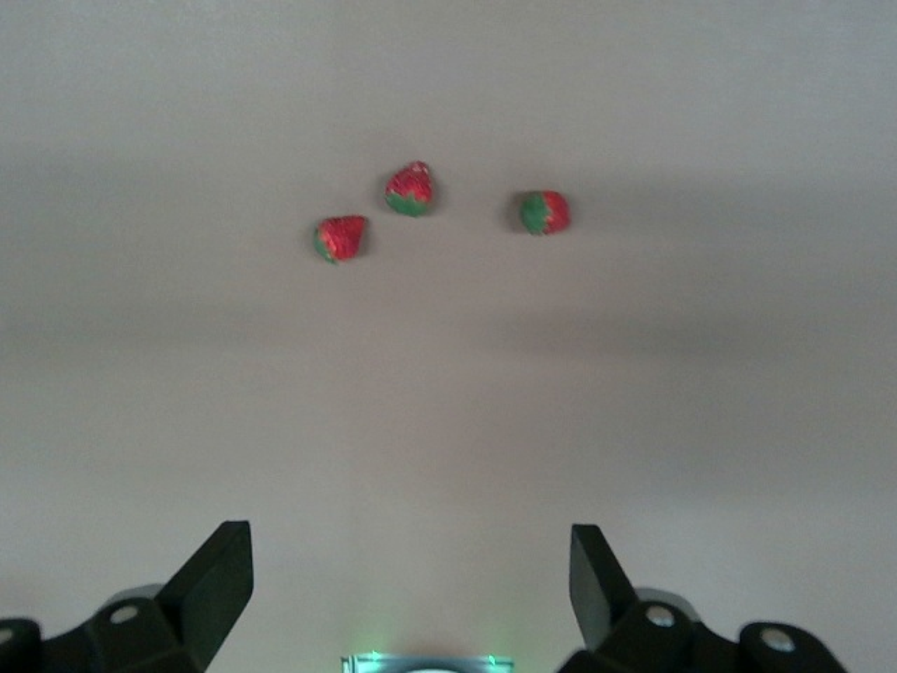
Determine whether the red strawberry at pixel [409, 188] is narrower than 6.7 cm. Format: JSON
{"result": true}

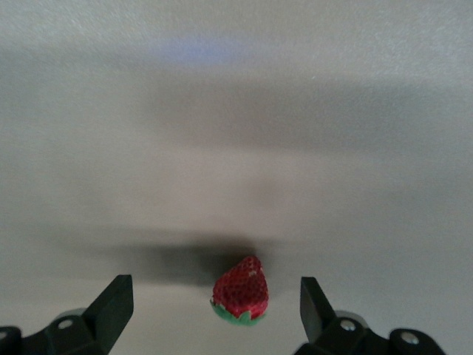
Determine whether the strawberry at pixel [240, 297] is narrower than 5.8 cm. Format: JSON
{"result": true}

